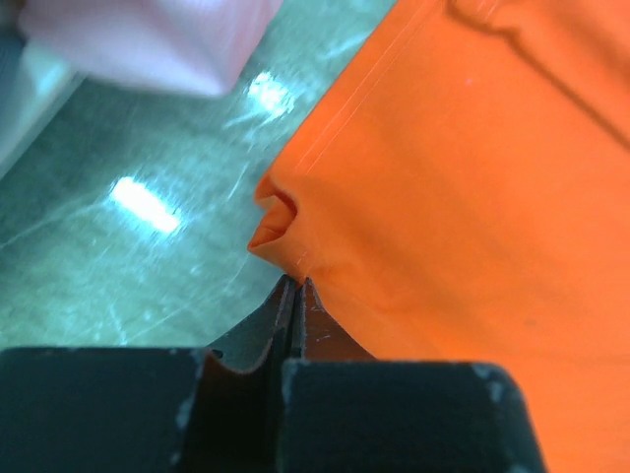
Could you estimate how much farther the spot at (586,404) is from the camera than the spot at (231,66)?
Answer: Approximately 171 millimetres.
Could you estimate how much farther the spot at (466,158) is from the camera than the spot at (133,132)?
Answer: Approximately 33 millimetres.
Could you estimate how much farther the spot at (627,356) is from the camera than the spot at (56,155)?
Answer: Approximately 97 millimetres.
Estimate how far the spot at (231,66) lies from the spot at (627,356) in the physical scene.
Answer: Approximately 319 millimetres.
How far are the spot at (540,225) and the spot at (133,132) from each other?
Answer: Approximately 225 millimetres.
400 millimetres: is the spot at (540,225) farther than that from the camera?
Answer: No.
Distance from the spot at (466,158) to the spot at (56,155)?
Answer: Approximately 199 millimetres.
